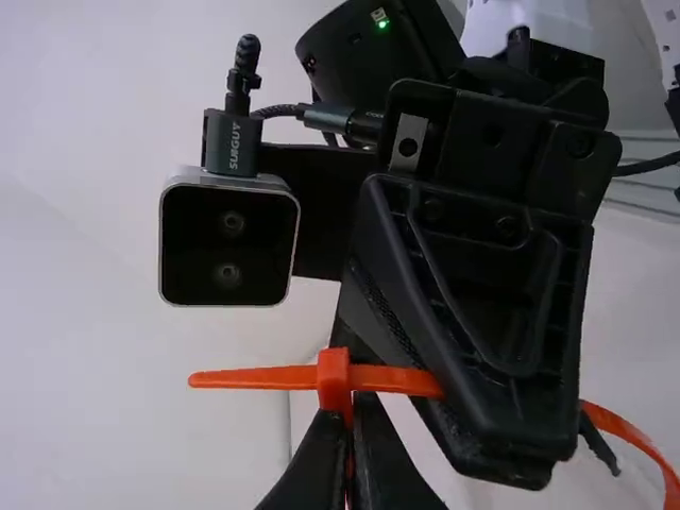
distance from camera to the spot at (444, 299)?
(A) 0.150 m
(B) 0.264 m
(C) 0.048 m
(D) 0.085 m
D
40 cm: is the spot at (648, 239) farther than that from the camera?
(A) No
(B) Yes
B
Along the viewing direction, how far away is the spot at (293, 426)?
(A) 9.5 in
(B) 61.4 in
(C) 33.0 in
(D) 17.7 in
C
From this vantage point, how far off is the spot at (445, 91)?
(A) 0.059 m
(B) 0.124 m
B
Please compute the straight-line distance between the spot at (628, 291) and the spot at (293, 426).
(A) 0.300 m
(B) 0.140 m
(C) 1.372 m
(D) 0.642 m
D
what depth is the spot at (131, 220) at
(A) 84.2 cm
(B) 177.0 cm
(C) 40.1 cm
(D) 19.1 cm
A
